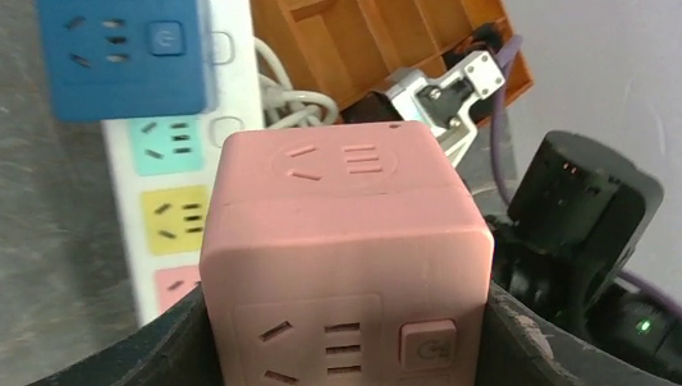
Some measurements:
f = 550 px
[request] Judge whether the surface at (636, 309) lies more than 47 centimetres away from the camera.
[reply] No.
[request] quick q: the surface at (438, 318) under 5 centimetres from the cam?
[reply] No.
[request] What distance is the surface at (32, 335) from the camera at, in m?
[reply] That's 0.311 metres.
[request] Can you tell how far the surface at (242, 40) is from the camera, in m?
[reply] The surface at (242, 40) sits about 0.254 metres away.
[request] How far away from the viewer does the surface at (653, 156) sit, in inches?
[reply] 24.6 inches, roughly.
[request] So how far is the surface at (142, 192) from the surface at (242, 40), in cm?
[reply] 8.7 centimetres or so.
